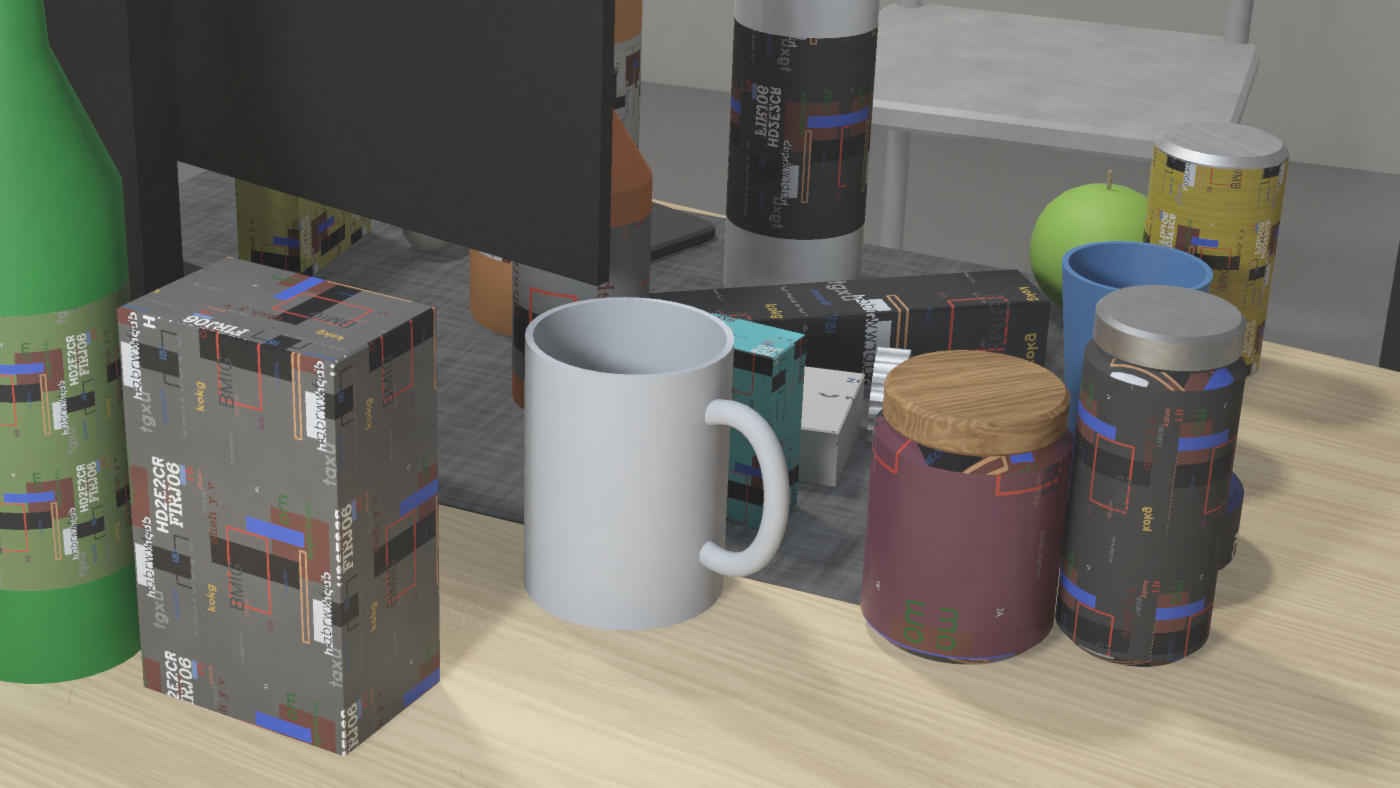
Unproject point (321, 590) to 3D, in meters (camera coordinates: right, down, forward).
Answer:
(-0.133, 0.069, 0.820)

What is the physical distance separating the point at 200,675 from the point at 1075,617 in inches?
13.38

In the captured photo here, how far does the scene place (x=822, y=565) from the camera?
99.0 cm

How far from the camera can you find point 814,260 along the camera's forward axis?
4.090 ft

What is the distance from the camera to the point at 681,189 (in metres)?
3.52

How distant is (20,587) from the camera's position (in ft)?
2.84

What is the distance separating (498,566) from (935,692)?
0.20 metres

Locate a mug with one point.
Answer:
(636, 463)

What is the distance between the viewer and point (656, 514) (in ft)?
3.00

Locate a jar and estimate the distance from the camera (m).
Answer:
(966, 506), 0.884 m

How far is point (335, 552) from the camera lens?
81.0 cm

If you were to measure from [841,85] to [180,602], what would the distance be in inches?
19.75

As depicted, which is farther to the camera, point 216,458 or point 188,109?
point 188,109

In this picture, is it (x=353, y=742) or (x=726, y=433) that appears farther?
(x=726, y=433)

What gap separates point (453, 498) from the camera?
1.04m

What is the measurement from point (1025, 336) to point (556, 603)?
0.35m

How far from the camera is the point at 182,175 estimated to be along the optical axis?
11.475 feet

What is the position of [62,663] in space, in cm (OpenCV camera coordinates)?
(-24.1, 10.2, 88.1)

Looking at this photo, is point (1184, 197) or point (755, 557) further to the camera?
point (1184, 197)
